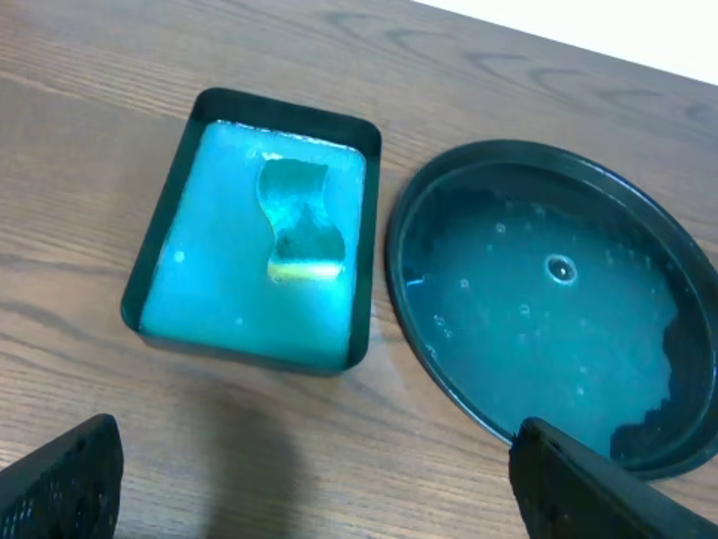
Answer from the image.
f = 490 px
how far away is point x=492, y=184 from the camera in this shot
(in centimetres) ~54.9 centimetres
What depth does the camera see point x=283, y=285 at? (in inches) ~16.5 inches
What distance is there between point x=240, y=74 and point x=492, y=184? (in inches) ~12.3 inches
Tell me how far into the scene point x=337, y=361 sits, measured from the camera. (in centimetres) ~39.7 centimetres
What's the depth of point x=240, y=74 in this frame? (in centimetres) ~54.6 centimetres
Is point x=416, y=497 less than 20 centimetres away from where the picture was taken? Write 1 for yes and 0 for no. 0
